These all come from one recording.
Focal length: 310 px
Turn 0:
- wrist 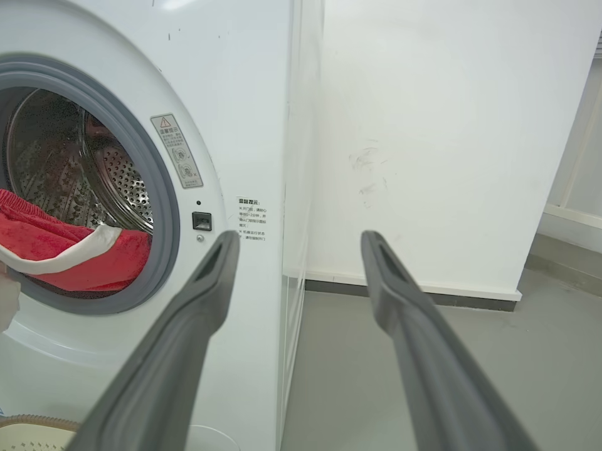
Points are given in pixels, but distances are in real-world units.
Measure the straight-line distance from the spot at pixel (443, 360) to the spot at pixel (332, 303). 0.992 metres
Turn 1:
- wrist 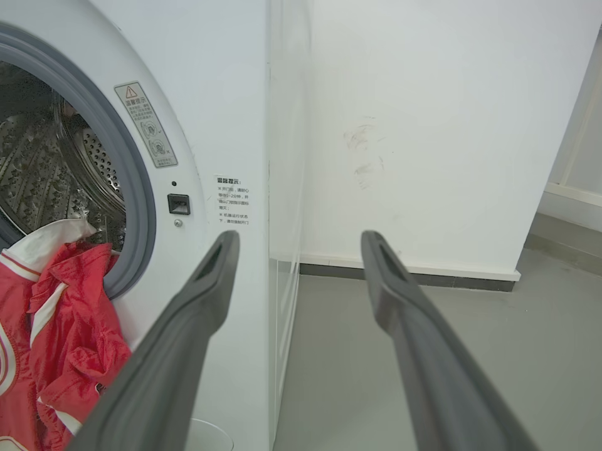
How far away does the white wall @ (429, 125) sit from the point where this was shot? 0.826 metres
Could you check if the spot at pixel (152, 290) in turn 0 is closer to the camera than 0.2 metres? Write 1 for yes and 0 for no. 0
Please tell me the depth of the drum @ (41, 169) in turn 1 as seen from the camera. 0.642 metres
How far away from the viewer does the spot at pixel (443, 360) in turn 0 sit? 0.068 metres
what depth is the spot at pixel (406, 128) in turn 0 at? 0.857 metres
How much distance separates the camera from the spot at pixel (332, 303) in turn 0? 1.029 metres
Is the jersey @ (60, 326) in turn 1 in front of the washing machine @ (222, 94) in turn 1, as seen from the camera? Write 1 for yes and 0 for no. 0
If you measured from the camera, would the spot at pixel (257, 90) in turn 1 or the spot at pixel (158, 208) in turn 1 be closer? the spot at pixel (257, 90) in turn 1
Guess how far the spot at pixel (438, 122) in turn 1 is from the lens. 0.819 metres
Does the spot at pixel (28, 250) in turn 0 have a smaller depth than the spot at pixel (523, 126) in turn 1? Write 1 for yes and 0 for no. 1
